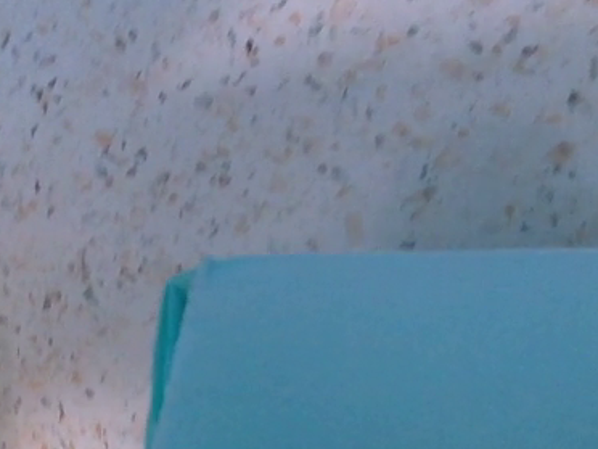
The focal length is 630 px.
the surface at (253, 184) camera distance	124 mm
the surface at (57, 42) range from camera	134 mm
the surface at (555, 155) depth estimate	110 mm
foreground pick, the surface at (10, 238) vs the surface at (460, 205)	the surface at (460, 205)
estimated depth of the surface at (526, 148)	111 mm
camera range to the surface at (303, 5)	120 mm
